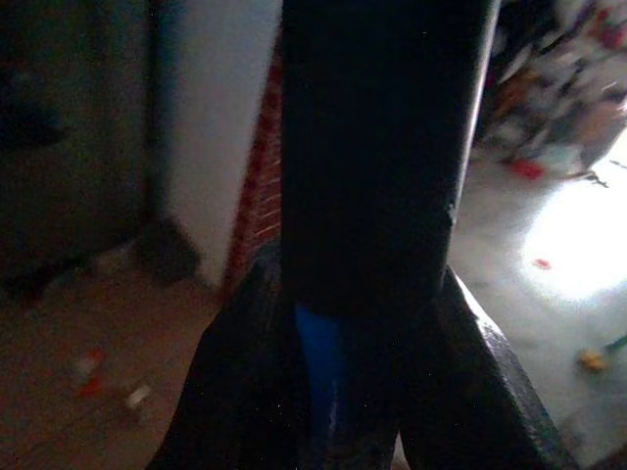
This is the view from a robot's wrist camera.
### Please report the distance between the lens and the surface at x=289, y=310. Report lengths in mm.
About 65mm from the camera.

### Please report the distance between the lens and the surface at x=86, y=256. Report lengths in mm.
About 997mm from the camera.

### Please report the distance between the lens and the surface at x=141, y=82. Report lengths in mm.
About 893mm from the camera.

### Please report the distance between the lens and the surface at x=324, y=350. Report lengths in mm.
About 62mm from the camera.

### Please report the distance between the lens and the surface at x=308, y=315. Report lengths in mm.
About 62mm from the camera.

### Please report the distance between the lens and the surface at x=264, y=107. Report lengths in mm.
About 821mm from the camera.

